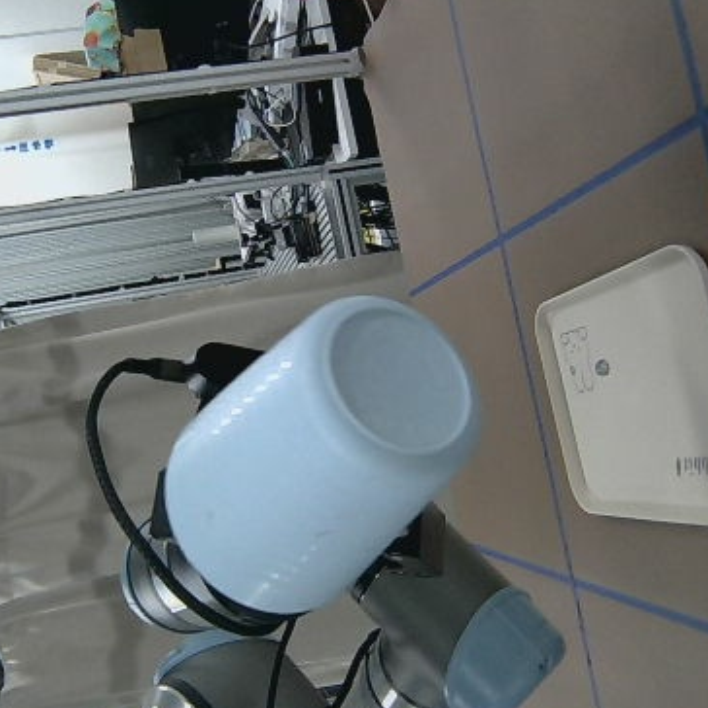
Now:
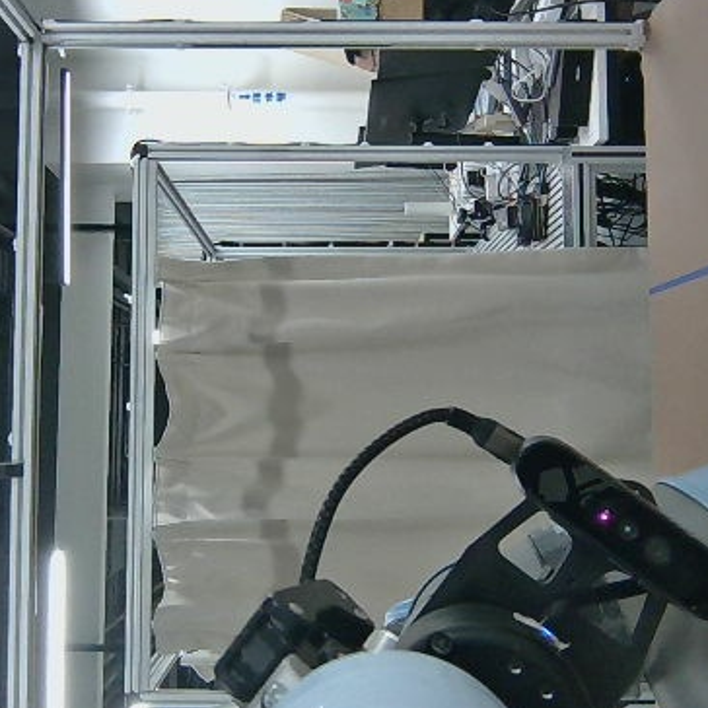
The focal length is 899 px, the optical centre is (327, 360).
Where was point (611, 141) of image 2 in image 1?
[361, 154]
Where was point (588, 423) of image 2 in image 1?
hidden
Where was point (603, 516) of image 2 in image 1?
moved
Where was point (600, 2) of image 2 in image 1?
[328, 27]
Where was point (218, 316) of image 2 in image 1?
[10, 385]
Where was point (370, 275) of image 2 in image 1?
[158, 317]
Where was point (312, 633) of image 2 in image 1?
moved
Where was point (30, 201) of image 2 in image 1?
out of view
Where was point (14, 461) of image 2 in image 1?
out of view
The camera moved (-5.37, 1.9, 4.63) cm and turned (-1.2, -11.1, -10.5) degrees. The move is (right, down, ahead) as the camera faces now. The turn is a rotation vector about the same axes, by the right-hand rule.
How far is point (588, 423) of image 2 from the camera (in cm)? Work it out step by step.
Match in image 1: hidden, so can't triangulate
Estimated depth ≈ 189.7 cm
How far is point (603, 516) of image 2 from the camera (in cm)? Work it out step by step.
Match in image 1: it moved, so can't triangulate
Estimated depth ≈ 33.5 cm
